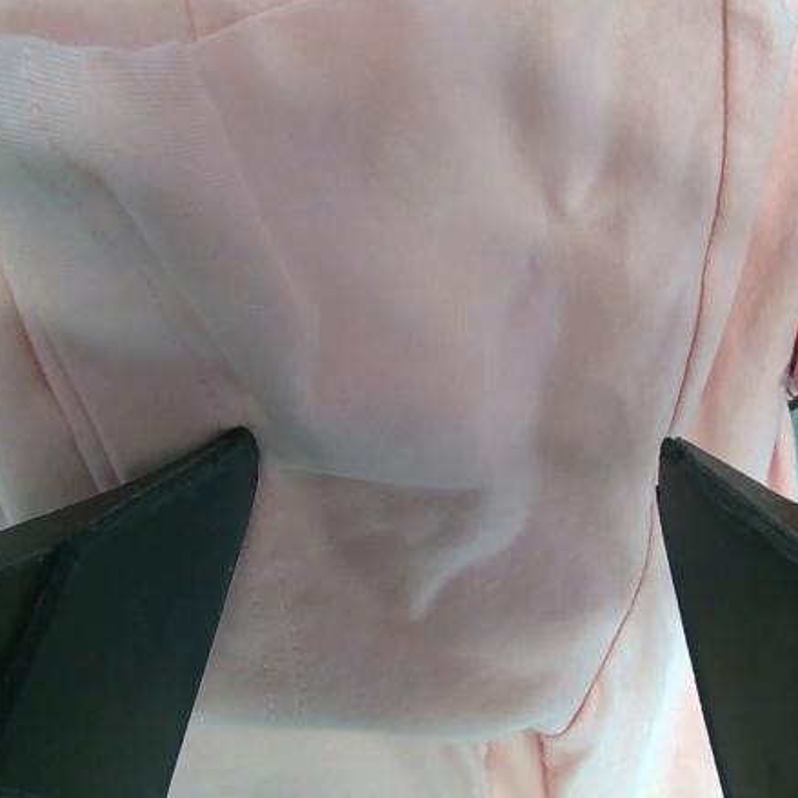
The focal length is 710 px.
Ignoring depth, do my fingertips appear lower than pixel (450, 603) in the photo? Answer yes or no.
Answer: no
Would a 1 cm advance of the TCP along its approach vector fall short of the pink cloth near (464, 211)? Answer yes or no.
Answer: yes
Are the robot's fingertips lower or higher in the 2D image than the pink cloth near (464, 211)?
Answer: lower
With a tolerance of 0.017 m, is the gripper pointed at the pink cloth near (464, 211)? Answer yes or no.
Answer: no
